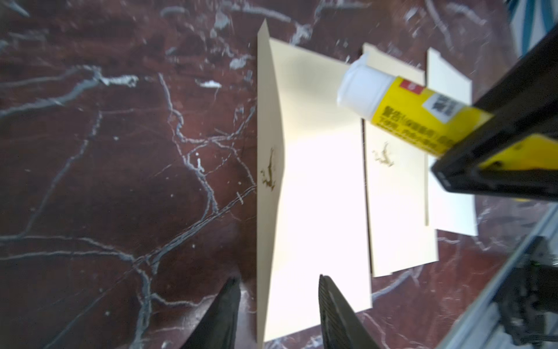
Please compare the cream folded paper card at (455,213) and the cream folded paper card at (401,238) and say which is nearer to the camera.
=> the cream folded paper card at (401,238)
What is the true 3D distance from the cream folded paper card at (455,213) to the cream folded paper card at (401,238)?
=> 11.1 centimeters
